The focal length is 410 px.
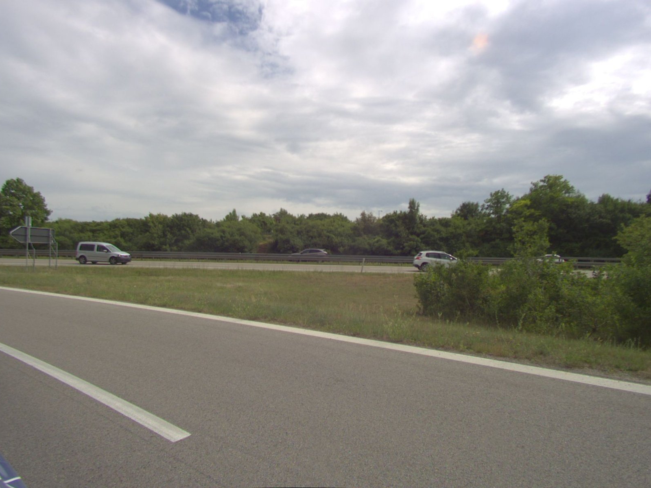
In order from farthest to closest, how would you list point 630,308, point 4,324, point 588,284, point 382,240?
point 382,240 > point 588,284 > point 630,308 > point 4,324

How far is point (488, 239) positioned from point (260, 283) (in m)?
45.8

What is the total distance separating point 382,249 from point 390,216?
7.31 m

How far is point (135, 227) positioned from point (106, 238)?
4.86m

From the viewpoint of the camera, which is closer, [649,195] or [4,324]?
[4,324]

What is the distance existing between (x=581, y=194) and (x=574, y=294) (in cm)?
5808

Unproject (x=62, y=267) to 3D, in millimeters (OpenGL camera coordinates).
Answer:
(-19115, -1677, -28370)

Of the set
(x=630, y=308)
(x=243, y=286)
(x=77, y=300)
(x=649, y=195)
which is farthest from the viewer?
(x=649, y=195)

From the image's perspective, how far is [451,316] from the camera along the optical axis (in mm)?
13581

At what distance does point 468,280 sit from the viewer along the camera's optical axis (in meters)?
13.3

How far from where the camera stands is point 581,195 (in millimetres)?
60762

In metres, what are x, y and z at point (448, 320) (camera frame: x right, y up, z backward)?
(3.98, -2.41, -13.45)

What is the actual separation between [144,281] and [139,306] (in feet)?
42.7

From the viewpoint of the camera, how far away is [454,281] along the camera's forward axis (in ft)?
44.0

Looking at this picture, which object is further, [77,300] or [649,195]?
[649,195]

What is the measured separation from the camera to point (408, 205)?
61.8 meters

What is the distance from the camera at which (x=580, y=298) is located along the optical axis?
11.2m

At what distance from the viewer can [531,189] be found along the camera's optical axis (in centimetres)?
6149

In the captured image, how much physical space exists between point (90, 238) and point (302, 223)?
33.2 metres

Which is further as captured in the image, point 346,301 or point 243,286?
point 243,286

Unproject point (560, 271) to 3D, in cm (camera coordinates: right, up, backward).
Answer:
(752, -87, -1355)

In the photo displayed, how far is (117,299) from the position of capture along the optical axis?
1136cm

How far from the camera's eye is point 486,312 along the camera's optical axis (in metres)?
13.0
